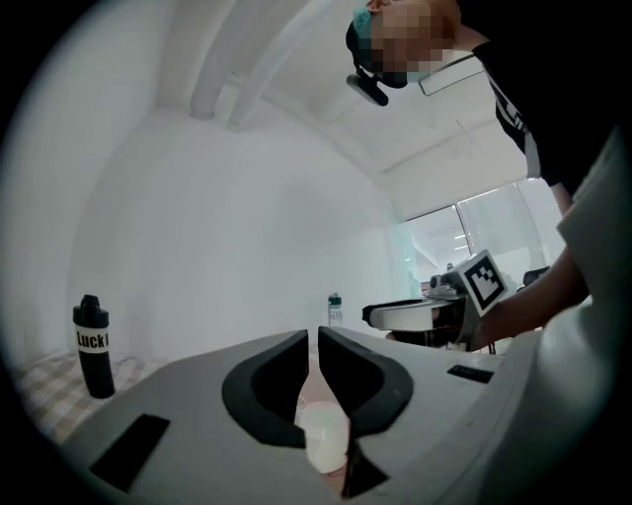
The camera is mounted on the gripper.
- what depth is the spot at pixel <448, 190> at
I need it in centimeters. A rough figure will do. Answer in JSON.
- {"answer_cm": 189}
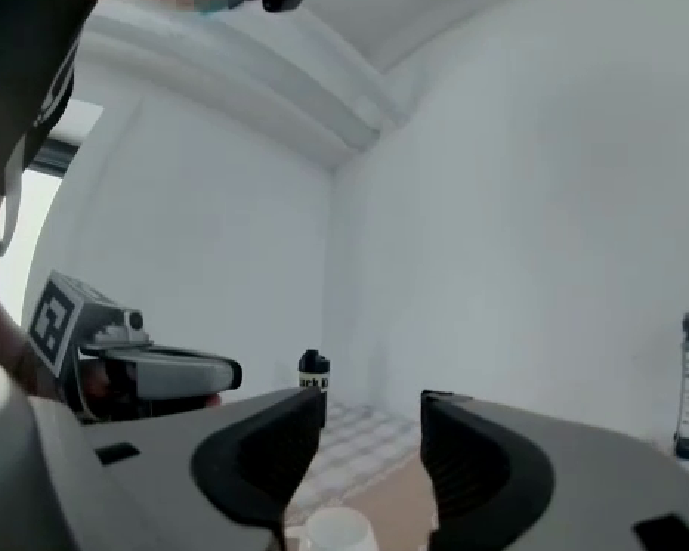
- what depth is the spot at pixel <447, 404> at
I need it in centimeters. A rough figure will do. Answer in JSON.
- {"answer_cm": 8}
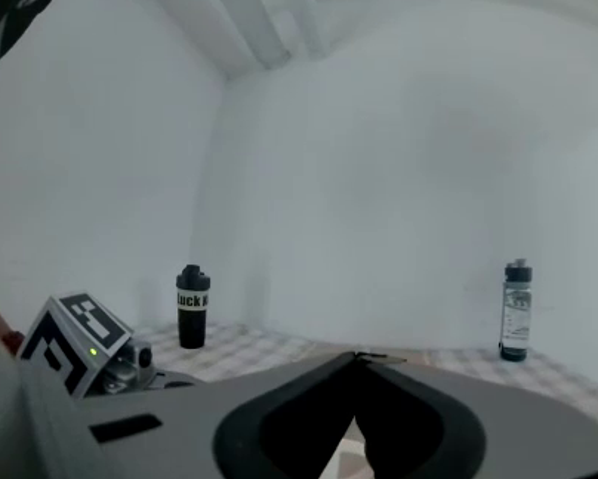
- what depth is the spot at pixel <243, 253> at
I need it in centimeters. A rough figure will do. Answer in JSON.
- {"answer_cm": 81}
